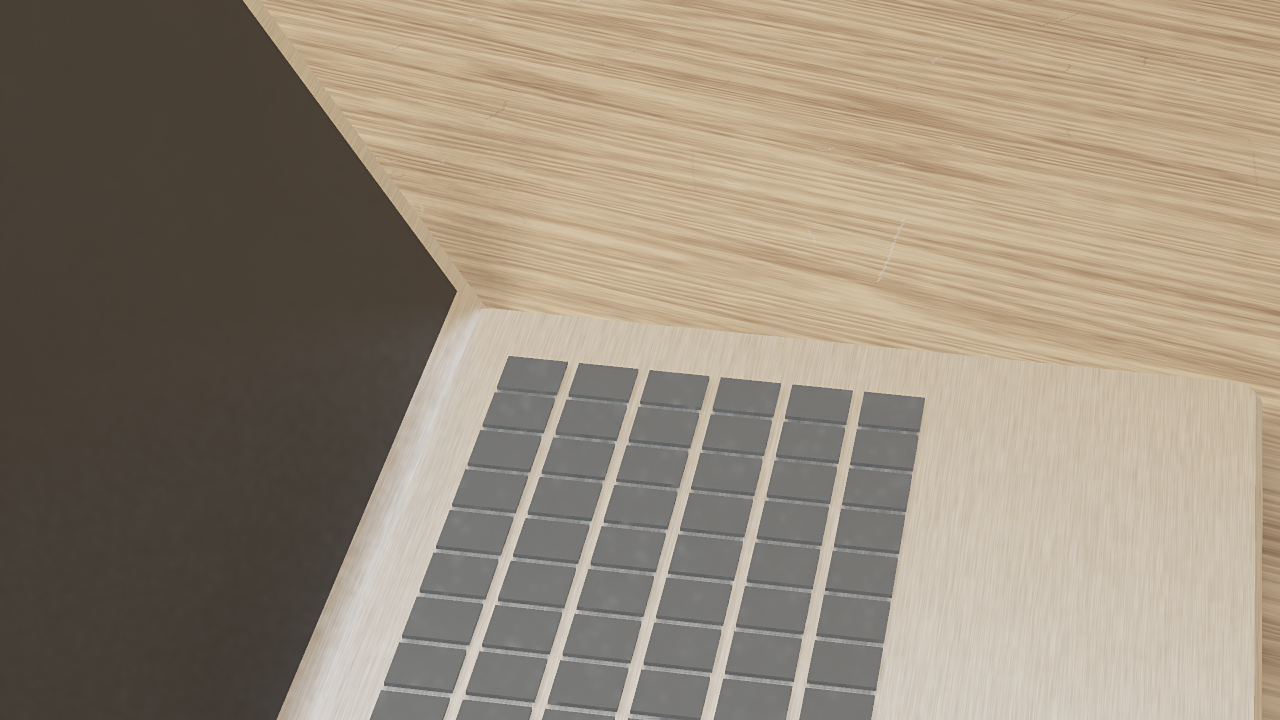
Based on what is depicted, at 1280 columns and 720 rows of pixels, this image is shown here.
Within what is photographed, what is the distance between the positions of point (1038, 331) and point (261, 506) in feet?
0.852

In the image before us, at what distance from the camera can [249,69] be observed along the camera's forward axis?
33.97 inches

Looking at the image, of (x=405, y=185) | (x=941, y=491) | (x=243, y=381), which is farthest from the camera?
(x=405, y=185)

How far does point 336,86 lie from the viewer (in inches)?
41.81

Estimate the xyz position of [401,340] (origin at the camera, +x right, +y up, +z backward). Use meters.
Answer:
(-0.062, 0.005, -0.870)

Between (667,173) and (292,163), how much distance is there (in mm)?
183

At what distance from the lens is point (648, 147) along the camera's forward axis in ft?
3.380

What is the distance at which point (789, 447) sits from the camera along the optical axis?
0.859 meters

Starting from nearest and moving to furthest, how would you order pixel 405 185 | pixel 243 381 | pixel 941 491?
pixel 243 381 < pixel 941 491 < pixel 405 185

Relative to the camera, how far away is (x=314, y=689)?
2.504ft

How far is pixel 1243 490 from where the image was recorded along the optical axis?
84.8cm

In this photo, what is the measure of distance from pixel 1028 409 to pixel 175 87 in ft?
0.774

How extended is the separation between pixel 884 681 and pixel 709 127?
0.307m

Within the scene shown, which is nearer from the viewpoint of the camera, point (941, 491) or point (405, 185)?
point (941, 491)

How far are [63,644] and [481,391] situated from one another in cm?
21.4

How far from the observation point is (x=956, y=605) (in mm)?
802

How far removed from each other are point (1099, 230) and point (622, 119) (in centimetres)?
15.6

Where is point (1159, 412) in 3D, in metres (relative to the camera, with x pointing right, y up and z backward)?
(0.136, -0.014, -0.880)

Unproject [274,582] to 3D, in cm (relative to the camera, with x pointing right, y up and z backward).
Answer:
(-8.3, -5.1, -76.7)

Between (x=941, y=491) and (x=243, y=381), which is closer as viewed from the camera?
(x=243, y=381)

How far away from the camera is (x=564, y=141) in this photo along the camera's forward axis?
103.3cm

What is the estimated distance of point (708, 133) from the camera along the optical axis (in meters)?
1.039
